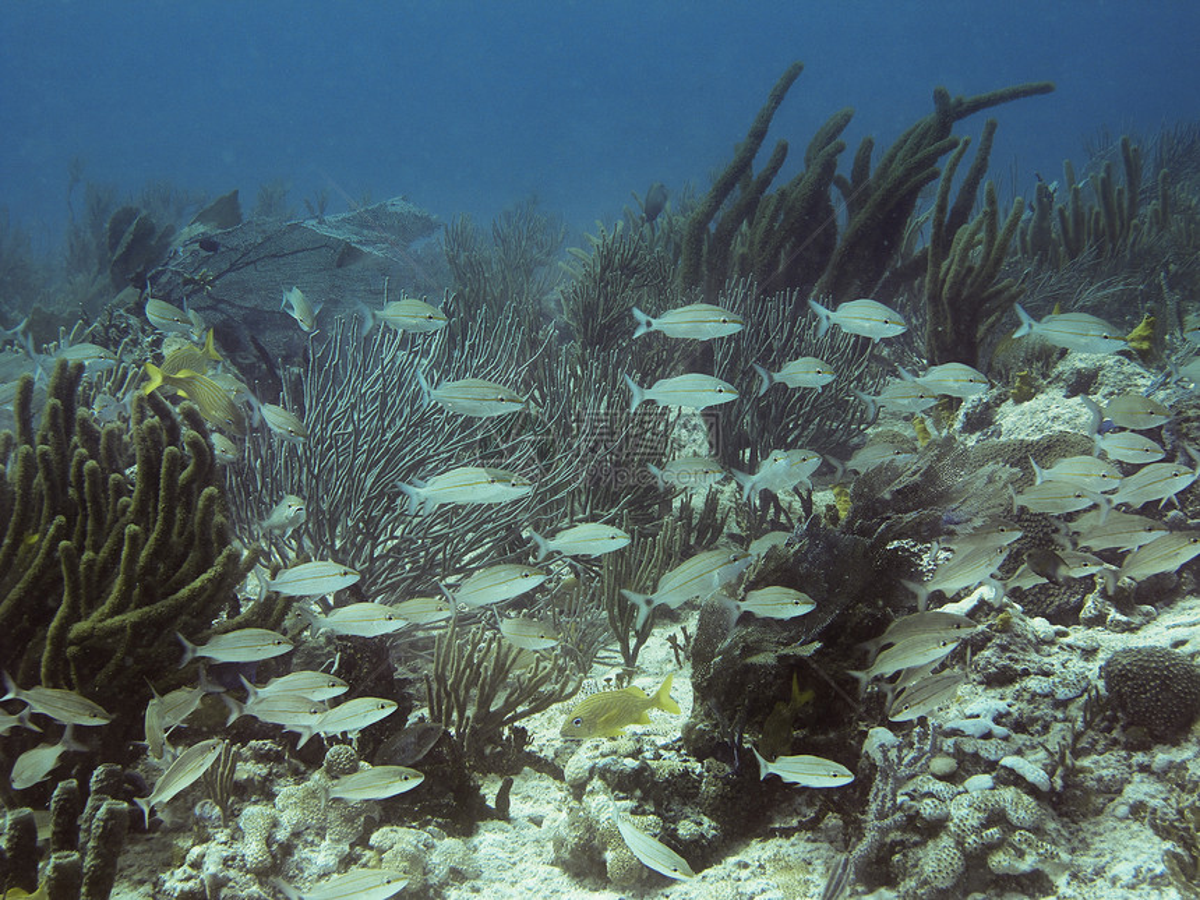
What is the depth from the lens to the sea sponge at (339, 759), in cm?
265.8
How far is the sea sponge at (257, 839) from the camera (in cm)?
231.2
